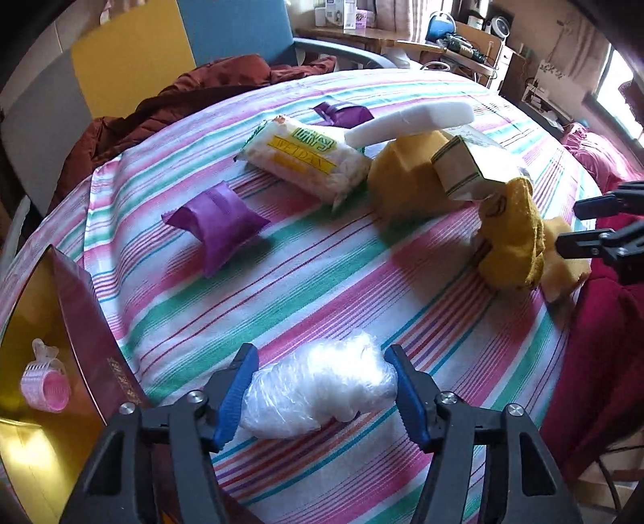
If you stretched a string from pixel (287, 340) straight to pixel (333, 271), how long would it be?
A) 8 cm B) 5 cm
B
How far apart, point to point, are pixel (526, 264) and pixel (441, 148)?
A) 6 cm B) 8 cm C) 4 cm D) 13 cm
B
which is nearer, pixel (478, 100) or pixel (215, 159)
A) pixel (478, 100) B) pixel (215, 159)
B
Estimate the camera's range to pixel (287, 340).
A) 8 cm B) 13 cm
B
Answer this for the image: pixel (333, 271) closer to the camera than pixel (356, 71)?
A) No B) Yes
B
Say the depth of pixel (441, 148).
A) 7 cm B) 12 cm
B
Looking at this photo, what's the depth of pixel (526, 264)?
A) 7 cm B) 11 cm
B
